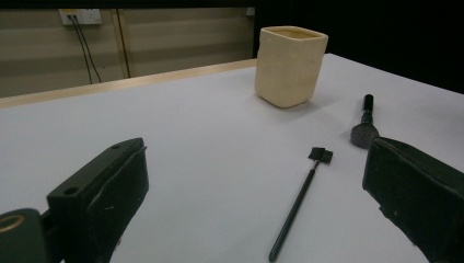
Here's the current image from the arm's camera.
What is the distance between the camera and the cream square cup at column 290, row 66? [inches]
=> Looks like 13.2 inches.
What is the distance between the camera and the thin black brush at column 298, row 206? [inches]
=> Looks like 8.5 inches.
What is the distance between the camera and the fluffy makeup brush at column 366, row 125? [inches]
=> Looks like 11.9 inches.
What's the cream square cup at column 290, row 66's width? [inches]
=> My estimate is 3.8 inches.
